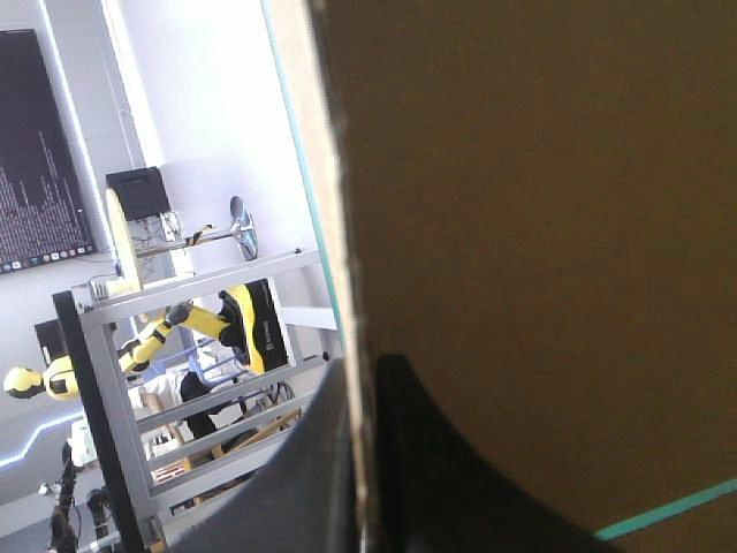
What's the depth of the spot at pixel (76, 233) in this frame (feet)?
17
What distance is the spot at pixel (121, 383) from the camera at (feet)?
5
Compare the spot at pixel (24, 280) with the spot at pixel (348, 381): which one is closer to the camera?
spot at pixel (348, 381)
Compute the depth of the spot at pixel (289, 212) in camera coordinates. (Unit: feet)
9
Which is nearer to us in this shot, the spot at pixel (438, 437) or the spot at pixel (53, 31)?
spot at pixel (438, 437)
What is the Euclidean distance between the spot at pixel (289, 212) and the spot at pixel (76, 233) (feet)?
11
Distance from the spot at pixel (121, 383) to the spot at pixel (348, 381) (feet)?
6
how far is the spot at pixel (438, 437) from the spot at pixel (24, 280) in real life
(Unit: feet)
19
